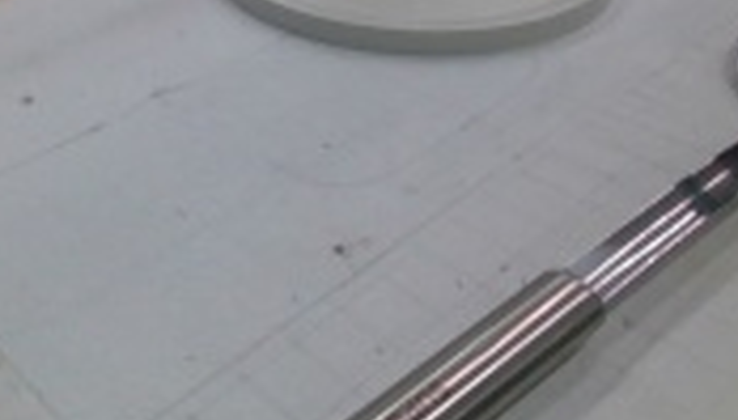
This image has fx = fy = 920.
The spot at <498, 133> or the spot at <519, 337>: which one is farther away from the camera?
The spot at <498, 133> is farther.
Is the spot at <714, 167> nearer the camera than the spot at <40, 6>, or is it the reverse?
Closer: the spot at <714, 167>
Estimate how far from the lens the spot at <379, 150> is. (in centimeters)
Estimated at 35.5 cm.
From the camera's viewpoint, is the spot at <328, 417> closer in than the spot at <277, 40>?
Yes
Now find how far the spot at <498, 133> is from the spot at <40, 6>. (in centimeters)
The distance is about 23.4 cm.
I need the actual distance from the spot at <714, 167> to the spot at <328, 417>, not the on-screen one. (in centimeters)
Around 17.1 cm, point to point.
